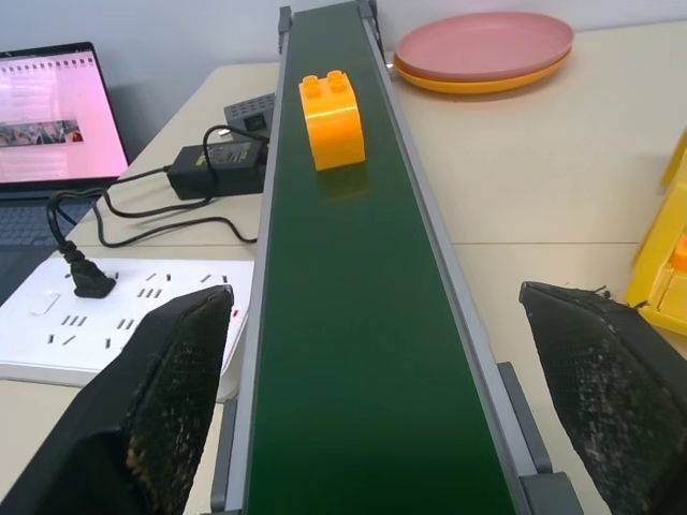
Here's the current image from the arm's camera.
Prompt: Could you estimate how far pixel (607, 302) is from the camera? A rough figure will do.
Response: ~3 in

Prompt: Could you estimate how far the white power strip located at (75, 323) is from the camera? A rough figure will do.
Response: ~11 in

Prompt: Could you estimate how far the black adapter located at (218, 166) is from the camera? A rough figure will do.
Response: ~15 in

